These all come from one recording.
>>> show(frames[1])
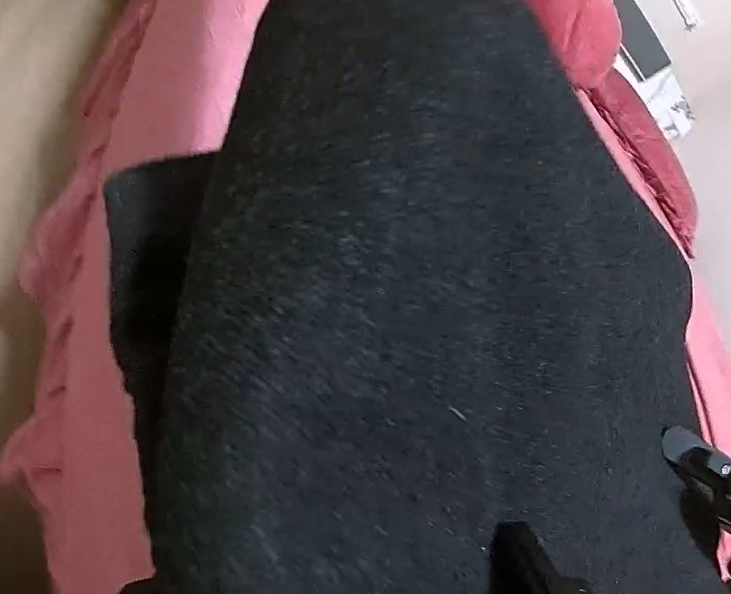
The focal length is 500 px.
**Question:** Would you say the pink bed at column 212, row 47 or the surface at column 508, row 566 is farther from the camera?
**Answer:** The pink bed at column 212, row 47

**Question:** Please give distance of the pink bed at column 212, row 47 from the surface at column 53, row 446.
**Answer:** 9.3 inches

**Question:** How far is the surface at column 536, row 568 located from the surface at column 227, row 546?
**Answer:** 2.4 inches

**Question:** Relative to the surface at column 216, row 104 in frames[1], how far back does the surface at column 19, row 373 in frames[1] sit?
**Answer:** 9.6 inches

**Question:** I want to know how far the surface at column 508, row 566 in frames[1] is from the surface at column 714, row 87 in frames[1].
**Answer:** 118.0 inches

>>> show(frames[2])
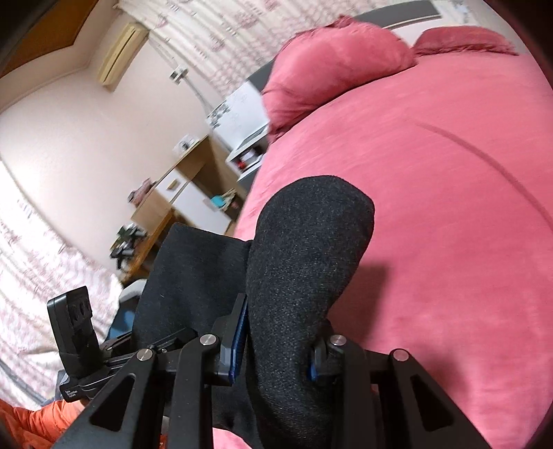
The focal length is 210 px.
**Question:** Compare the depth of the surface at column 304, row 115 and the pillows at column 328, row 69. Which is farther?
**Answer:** The surface at column 304, row 115

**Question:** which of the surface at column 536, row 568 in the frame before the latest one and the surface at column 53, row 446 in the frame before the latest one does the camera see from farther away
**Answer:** The surface at column 53, row 446 in the frame before the latest one

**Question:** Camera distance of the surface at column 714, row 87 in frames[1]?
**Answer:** 81.2 inches

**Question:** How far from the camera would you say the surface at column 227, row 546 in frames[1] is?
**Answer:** 2.6 inches

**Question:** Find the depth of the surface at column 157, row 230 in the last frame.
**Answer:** 44.8 inches

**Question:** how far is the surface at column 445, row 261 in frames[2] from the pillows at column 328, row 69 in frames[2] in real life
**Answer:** 36.8 inches

